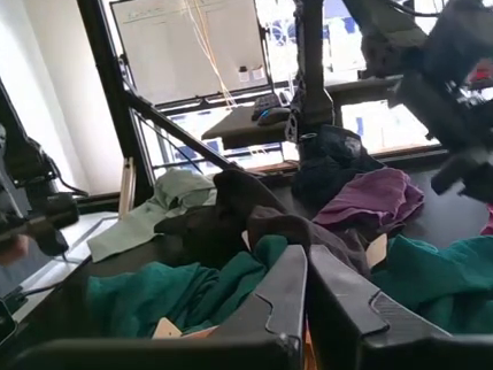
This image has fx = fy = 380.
1. Which side of the fingers is the magenta towel at (378, 198) on, and how far over? Tell me briefly.
140 millimeters to the right, roughly.
